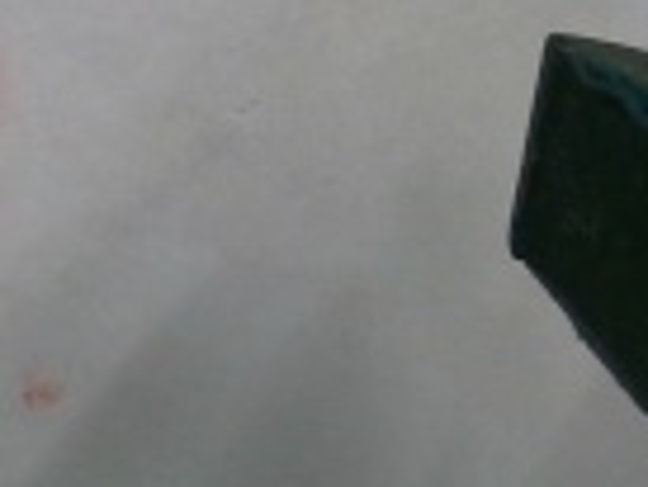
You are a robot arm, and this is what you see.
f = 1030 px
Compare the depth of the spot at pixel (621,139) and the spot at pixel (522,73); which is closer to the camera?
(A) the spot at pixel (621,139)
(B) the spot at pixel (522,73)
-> A
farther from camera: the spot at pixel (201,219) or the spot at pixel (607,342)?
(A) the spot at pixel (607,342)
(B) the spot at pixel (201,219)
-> B
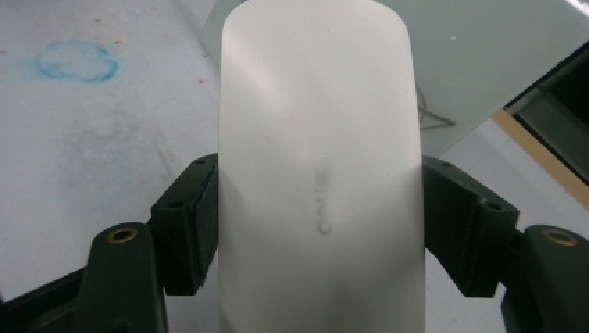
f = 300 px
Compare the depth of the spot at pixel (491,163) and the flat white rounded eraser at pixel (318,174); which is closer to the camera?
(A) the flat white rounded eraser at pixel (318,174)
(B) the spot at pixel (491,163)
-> A
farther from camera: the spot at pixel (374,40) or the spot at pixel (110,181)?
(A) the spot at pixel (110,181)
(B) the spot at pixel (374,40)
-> A
